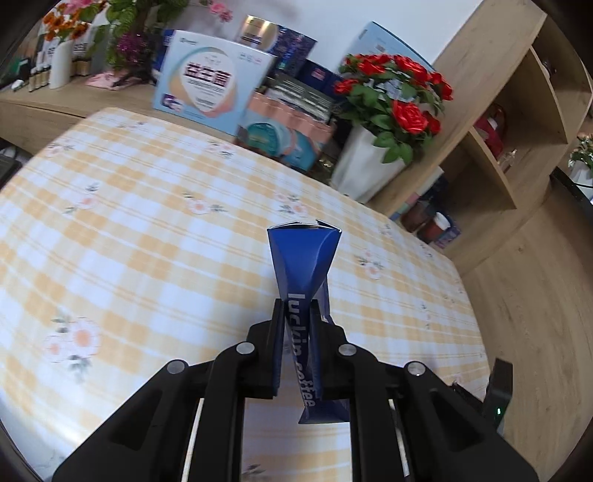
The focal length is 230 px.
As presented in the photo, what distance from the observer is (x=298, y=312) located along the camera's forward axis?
110 mm

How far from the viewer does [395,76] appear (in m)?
0.34

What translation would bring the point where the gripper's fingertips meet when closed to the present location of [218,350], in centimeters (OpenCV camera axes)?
(-7.5, 6.7, 6.9)

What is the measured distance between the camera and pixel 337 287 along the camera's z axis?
1.102 feet

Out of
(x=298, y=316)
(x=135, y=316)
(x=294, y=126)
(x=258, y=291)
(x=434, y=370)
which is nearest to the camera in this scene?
(x=298, y=316)

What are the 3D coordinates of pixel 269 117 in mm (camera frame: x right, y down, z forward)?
(-54, -276, 431)

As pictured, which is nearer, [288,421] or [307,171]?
[288,421]

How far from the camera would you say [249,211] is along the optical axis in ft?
1.13

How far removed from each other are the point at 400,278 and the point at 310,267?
0.39 m

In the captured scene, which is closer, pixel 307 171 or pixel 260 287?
pixel 260 287

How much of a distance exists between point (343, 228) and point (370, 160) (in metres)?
0.20

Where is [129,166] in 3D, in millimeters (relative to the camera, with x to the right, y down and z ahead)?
(-259, -126, 273)

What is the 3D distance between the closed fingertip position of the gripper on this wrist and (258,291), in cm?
14.3

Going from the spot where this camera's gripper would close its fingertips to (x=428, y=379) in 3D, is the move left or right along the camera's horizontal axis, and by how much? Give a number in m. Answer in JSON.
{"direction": "right", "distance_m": 0.042}

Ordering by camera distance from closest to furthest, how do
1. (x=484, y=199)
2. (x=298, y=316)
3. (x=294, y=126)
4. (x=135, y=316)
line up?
1. (x=298, y=316)
2. (x=135, y=316)
3. (x=294, y=126)
4. (x=484, y=199)

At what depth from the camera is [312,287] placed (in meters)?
0.11

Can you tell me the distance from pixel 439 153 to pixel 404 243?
25.6cm

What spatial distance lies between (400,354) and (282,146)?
18.64 inches

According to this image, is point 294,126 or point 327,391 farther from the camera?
point 294,126

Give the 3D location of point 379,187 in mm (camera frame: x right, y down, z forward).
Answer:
(228, -159, 569)

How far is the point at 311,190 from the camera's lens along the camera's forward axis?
475 mm

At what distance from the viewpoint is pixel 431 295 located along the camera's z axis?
47.3 centimetres

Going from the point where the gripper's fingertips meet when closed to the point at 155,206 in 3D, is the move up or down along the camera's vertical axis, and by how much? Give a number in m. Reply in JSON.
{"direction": "up", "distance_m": 0.088}

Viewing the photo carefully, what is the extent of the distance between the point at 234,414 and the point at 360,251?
404 millimetres

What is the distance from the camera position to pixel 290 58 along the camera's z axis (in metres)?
0.46

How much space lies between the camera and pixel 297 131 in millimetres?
448

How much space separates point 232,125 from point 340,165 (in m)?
0.30
